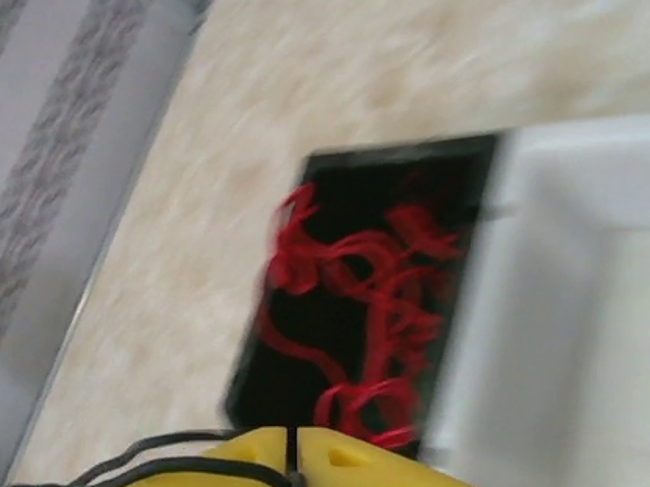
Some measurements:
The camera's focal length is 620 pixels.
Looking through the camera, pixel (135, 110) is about 78.1 centimetres away.
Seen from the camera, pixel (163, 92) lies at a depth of 80.4 centimetres.
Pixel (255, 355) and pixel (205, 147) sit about 32.8 centimetres from each other.
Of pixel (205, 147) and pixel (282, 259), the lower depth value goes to pixel (282, 259).
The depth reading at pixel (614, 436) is 24.6 centimetres.
